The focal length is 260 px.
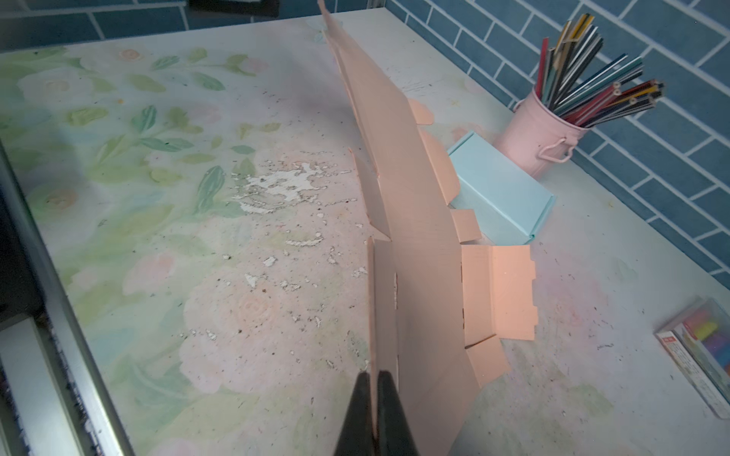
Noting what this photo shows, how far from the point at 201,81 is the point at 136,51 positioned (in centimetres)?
9.9

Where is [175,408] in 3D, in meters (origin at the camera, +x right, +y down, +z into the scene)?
(-0.152, 0.123, 0.198)

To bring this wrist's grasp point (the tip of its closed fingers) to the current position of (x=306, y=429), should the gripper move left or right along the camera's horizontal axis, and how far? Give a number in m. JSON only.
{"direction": "left", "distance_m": 0.052}

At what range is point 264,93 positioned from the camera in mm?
392

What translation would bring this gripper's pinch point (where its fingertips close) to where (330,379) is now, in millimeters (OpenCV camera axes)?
(-36, 68, 137)

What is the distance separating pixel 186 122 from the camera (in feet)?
1.085

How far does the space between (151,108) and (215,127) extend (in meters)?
0.078

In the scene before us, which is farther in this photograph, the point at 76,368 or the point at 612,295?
the point at 612,295

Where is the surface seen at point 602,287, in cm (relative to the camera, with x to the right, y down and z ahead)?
(32.9, 6.5, 36.7)

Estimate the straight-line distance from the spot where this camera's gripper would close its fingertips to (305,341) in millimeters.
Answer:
164

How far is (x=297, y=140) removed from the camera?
14.21 inches

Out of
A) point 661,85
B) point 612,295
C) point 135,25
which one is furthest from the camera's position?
point 135,25

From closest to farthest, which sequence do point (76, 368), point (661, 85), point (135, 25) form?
point (76, 368)
point (661, 85)
point (135, 25)

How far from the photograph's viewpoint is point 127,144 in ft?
0.970

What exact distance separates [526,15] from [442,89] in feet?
0.631

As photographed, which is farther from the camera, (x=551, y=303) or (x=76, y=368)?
(x=551, y=303)

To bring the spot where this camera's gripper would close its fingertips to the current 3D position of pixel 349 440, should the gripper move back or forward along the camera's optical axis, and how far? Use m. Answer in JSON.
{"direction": "back", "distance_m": 0.030}

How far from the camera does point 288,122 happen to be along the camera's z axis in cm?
37.5

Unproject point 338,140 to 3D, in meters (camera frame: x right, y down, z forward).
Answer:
(-0.048, -0.135, 0.381)

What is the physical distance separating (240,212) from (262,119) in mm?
152

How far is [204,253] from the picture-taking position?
0.848ft

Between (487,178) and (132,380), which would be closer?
(132,380)

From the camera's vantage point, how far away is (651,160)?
17.88 inches

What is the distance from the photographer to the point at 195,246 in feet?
0.852

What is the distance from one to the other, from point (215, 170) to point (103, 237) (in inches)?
4.67

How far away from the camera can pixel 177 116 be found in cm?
33.2

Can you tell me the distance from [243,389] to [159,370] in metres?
0.068
